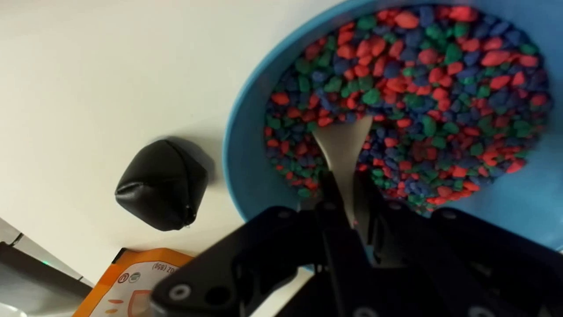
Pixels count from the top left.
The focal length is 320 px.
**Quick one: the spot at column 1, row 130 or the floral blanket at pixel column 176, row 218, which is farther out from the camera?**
not in view

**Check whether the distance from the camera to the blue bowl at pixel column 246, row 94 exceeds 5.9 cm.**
yep

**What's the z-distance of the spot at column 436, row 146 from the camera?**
16.9 cm

